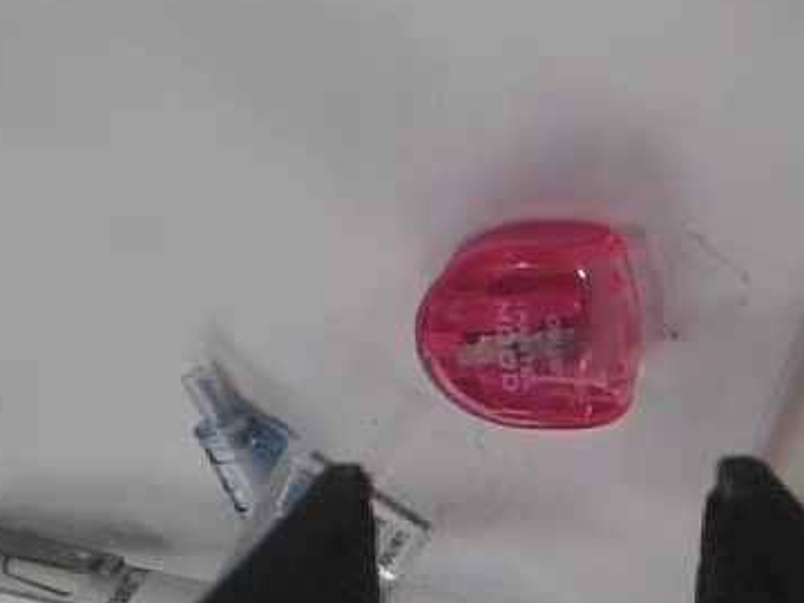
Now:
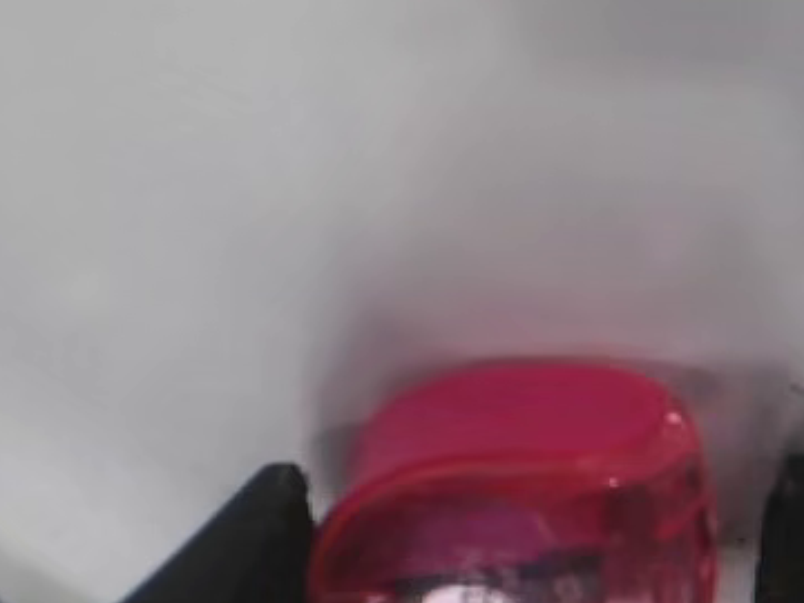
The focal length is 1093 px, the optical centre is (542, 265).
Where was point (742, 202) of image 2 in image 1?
[654, 123]
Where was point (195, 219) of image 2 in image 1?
[367, 142]
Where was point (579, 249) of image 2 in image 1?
[570, 152]
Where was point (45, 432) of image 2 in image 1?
[276, 276]
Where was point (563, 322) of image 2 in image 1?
[563, 197]
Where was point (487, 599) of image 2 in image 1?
[514, 341]
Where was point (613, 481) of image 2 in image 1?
[584, 269]
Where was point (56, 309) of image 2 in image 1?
[289, 198]
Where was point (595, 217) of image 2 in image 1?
[578, 134]
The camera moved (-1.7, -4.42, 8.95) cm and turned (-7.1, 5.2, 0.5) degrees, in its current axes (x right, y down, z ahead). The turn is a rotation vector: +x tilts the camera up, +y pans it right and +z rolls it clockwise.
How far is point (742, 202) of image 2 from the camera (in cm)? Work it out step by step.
Same point in image 1: (654, 123)
Lens distortion: small
With the camera's turn undone = (654, 123) rotated by (7.1, -5.2, -0.5) degrees = (554, -17)
Disparity in y = -17 − 202 = -219 px
Pixels from centre = -17 − 265 = -282 px
Depth = (focal length × move down − pixels from centre × move ahead) / disparity = (1093 × (-4.42) − (-282) × 8.95) / (-219) = (-4831.06 − (-2523.9)) / (-219) = -2307.16 / (-219) = 10.5 cm
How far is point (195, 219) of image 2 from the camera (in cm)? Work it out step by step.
Same point in image 1: (367, 142)
Lens distortion: small
With the camera's turn undone = (367, 142) rotated by (7.1, -5.2, -0.5) degrees = (257, 0)
Disparity in y = 0 − 219 = -219 px
Pixels from centre = 0 − 265 = -265 px
Depth = (focal length × move down − pixels from centre × move ahead) / disparity = (1093 × (-4.42) − (-265) × 8.95) / (-219) = (-4831.06 − (-2371.75)) / (-219) = -2459.31 / (-219) = 11.2 cm
